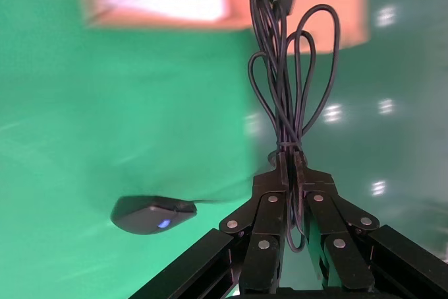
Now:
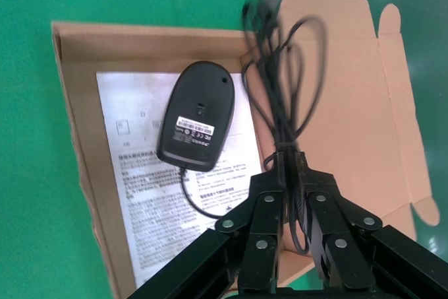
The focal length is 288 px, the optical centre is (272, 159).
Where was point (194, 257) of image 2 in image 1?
on the gripper
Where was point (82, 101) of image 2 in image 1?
out of view
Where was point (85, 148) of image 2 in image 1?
out of view
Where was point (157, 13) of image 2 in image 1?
out of view
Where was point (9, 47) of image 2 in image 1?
out of view
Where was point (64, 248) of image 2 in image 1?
out of view
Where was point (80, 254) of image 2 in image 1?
out of view
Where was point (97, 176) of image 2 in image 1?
out of view
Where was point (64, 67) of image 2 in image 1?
out of view
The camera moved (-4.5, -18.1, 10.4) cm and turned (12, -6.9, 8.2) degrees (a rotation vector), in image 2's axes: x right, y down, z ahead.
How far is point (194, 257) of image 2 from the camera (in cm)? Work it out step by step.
Same point in image 1: it moves with the camera, so can't triangulate
Depth by eye ≈ 8.6 cm
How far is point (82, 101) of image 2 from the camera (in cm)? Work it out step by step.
Same point in image 1: out of view, so can't triangulate
Depth by eye ≈ 23.5 cm
